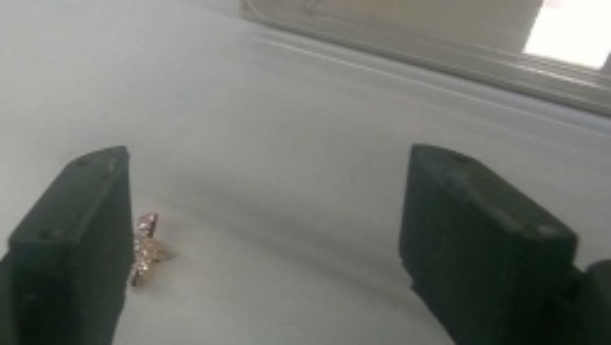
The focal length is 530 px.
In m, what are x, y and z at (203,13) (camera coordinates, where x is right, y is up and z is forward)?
(-0.036, 0.056, 0.184)

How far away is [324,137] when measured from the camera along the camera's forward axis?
0.491 ft

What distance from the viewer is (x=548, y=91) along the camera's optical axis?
0.513 feet

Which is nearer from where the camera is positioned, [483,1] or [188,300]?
[188,300]

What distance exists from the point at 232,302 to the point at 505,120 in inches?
3.50

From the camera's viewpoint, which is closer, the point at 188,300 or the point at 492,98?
the point at 188,300

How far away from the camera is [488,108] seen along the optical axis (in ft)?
0.508

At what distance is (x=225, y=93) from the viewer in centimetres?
16.1

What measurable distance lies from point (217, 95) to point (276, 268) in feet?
0.199

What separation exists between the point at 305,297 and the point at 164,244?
1.49 inches

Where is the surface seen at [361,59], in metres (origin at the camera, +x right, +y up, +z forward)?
(0.017, 0.035, 0.168)

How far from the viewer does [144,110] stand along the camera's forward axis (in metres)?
0.158

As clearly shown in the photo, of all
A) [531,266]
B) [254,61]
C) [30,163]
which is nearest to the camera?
[531,266]

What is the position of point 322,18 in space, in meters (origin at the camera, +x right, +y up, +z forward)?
(0.005, 0.051, 0.177)

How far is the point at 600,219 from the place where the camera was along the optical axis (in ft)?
0.440

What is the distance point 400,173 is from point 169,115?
69 mm

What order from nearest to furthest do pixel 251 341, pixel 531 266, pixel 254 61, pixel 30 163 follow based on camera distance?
pixel 531 266 → pixel 251 341 → pixel 30 163 → pixel 254 61

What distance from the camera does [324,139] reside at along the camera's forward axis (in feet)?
0.490

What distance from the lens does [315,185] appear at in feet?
0.460

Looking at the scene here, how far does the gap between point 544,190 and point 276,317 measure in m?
0.073

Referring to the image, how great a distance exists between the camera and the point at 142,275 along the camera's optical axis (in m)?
0.125

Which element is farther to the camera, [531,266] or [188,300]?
[188,300]

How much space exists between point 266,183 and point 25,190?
0.069 meters
